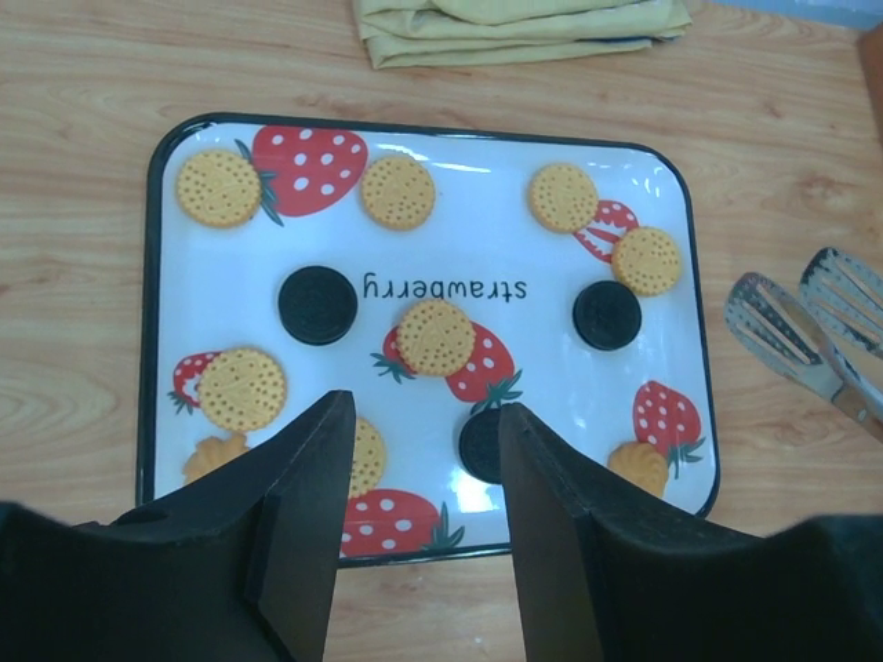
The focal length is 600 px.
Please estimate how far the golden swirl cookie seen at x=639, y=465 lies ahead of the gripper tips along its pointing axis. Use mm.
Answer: 102 mm more.
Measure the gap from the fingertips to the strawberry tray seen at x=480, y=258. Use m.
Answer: 0.253 m from the fingertips.
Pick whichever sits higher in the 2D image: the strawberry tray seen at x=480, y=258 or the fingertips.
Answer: In the 2D image, the strawberry tray seen at x=480, y=258 appears higher than the fingertips.
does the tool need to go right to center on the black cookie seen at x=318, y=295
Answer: Nope.
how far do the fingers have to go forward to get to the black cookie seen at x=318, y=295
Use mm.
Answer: 166 mm.
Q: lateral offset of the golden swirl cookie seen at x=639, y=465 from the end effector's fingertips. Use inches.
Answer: Just about 5.4 in right.
